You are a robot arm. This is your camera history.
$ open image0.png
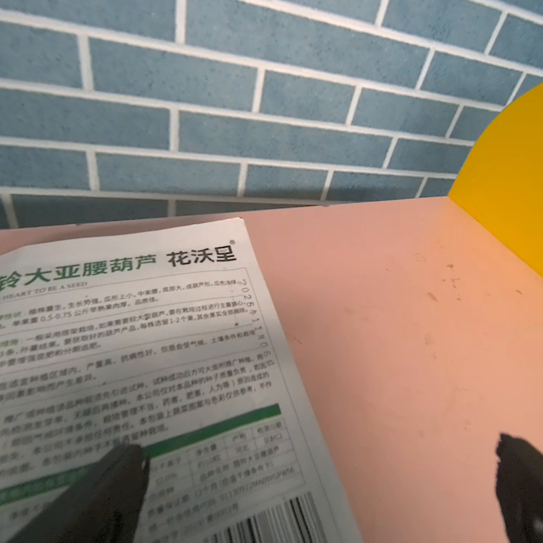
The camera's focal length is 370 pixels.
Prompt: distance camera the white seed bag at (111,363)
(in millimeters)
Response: 134 mm, roughly.

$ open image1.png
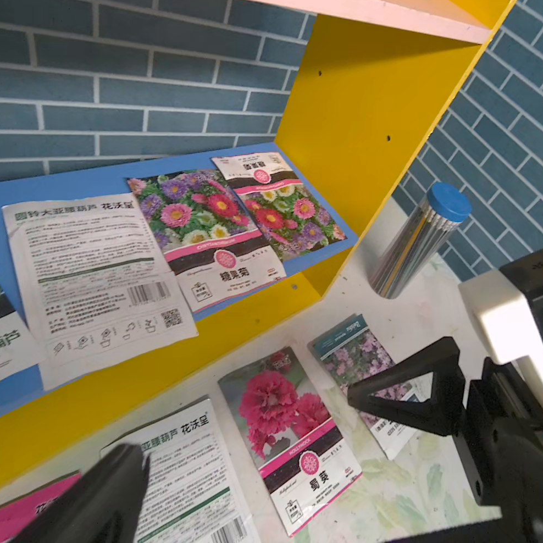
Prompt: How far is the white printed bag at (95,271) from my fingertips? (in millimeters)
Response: 295 mm from the fingertips.

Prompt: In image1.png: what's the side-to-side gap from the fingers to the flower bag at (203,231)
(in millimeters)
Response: For the flower bag at (203,231): 122 mm to the left.

